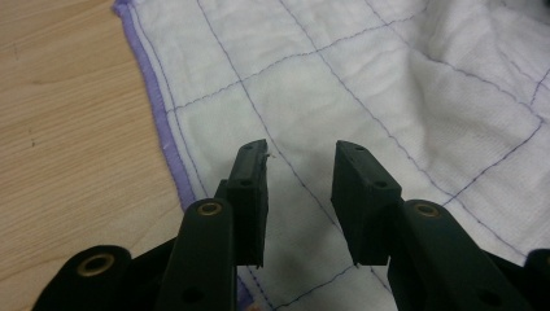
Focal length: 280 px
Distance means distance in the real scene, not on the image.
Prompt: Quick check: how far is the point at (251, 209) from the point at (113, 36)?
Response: 15.0 centimeters

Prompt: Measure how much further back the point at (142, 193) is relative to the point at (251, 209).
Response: 4.5 centimeters

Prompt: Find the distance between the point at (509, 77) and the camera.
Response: 13.6 centimeters

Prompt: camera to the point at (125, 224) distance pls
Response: 11.3 centimeters

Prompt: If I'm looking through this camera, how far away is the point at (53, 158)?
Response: 12.8 centimeters

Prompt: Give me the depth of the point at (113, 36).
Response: 16.3 centimeters

